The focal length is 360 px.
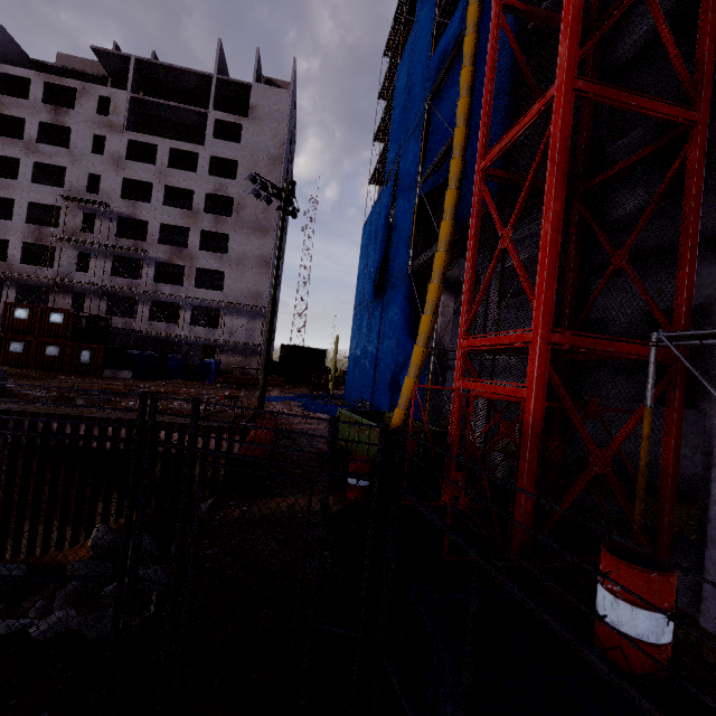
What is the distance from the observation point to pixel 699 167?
19.6 feet

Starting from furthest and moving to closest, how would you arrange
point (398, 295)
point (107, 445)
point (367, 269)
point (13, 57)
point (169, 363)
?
point (13, 57), point (169, 363), point (367, 269), point (398, 295), point (107, 445)

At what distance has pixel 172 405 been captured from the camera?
1925cm

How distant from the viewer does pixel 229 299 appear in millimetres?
38125

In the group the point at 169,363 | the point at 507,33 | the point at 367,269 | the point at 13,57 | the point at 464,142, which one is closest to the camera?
the point at 507,33

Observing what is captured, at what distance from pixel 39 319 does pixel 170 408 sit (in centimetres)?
1942

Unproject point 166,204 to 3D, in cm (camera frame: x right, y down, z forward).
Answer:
(-2325, -1864, 4338)

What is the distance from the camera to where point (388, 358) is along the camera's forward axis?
18.4 metres

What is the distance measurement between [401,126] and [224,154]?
81.1 ft

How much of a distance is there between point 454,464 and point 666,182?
639 centimetres

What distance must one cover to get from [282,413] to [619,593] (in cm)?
327

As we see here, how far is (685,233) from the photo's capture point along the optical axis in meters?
5.96

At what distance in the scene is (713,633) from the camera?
16.2 ft

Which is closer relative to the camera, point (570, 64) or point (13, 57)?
point (570, 64)

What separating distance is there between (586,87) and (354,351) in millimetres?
24582

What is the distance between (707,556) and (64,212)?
160 feet

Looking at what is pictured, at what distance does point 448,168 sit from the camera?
14.7 metres

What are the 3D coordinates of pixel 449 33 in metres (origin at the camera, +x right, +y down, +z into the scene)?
(3.70, -13.18, 14.52)

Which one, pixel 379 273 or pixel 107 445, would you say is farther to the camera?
pixel 379 273

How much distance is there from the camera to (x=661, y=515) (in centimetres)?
584

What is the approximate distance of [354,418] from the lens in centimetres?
1096

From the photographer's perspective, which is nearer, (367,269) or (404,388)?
(404,388)

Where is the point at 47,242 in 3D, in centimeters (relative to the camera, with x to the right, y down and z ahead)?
(-3054, -1139, 3522)
